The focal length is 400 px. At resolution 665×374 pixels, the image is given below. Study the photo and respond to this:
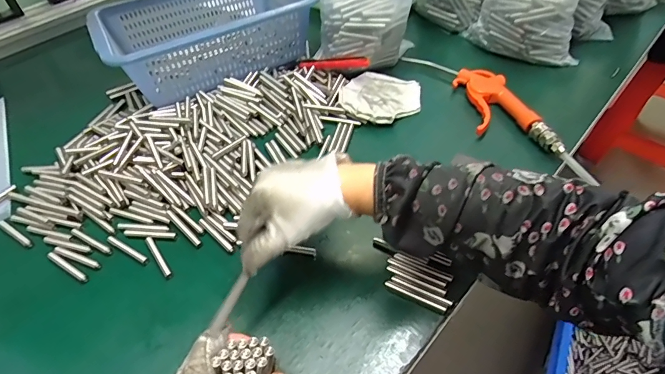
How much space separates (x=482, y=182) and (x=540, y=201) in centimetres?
4.1

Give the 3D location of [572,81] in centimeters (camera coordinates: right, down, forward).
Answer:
(38.6, -17.0, 64.7)

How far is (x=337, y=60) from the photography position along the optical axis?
593mm

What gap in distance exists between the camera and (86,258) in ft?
1.377

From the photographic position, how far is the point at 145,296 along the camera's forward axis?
1.282 ft

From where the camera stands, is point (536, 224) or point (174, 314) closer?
point (536, 224)

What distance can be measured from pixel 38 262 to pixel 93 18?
1.233 feet

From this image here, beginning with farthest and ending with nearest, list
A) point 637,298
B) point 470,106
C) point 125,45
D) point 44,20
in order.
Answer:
point 44,20, point 125,45, point 470,106, point 637,298

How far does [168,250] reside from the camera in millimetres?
425

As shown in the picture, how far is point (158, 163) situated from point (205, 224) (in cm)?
11.4

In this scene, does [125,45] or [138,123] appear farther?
[125,45]

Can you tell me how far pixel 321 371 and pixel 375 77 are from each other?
43.1 centimetres

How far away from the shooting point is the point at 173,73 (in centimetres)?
63.0

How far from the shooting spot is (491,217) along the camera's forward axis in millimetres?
292

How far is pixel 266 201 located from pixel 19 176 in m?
0.399

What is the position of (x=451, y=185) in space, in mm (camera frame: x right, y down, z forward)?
(90, -1, 302)

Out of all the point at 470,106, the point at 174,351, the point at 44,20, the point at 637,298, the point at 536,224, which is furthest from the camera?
the point at 44,20

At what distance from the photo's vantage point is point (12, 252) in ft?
1.422

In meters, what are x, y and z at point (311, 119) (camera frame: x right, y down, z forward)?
(-0.028, -0.091, 0.542)

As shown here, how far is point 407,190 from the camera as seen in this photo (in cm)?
29.8

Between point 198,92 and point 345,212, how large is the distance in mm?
362

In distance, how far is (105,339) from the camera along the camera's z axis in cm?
36.6

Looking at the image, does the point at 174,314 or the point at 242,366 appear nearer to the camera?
the point at 242,366
